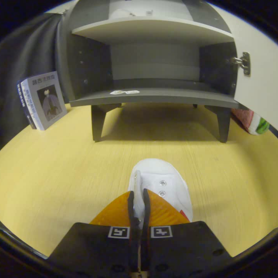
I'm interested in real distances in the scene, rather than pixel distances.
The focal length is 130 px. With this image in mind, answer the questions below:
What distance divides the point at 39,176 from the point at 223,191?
0.379 m

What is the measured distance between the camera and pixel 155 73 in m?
0.431

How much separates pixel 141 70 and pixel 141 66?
1.9 centimetres

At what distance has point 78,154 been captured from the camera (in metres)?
0.273

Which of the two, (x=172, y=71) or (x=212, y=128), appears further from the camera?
(x=172, y=71)

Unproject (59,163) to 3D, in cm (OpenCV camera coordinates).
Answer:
(-18.6, 6.4, 24.9)

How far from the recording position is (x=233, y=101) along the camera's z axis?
19.2 centimetres

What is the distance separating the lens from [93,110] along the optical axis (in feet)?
0.872

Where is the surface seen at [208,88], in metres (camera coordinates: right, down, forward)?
(0.186, -0.156, 0.278)

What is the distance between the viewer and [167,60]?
1.280ft

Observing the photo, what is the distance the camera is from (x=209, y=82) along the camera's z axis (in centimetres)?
34.6

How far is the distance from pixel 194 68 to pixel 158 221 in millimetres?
556

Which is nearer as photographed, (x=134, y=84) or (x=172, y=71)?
(x=134, y=84)

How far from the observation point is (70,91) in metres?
0.215

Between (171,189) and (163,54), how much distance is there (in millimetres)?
506

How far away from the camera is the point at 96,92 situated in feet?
0.894
